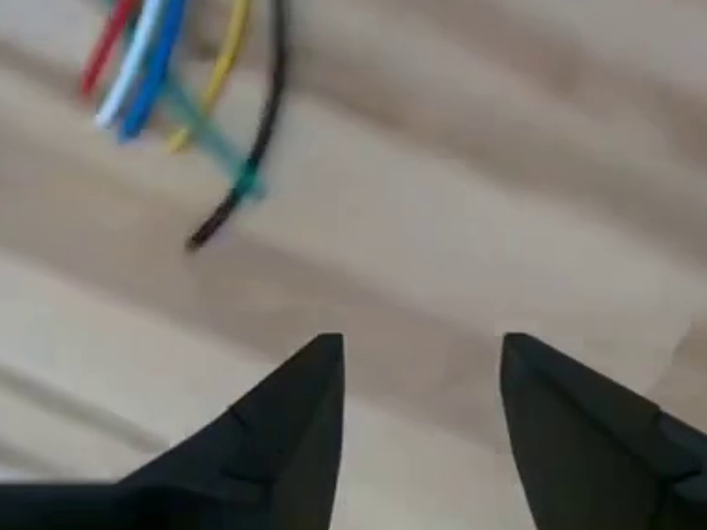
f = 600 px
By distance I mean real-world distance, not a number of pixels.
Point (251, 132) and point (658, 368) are 7.2 inches apart.
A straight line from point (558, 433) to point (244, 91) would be 6.3 inches long.
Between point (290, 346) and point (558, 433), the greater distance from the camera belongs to point (290, 346).
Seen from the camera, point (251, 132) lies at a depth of 8.2 inches.
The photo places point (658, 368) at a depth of 9.3 inches.
